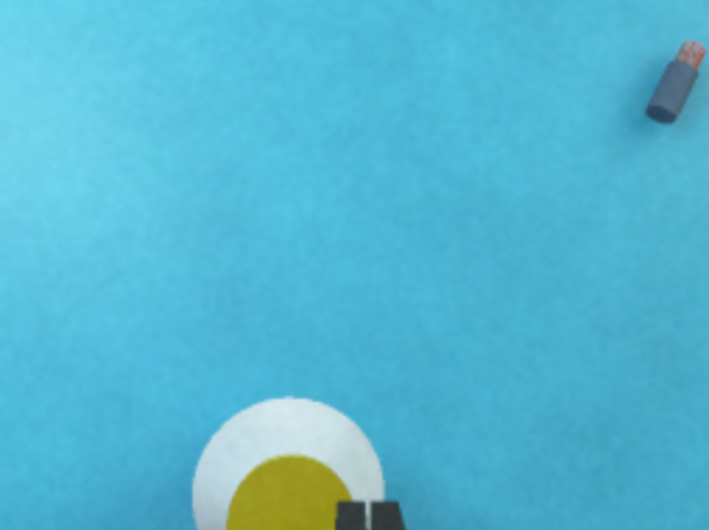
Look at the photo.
1. depth of the plug at column 676, row 85 relative to the bottle at column 280, row 492, how much more
[mm] Just the number.
225
2. Looking at this photo, what's the depth of the point at column 233, row 336? [mm] Just the number.
362
3. What's the distance to the point at column 87, row 65 from the camera position? [mm] Just the number.
381
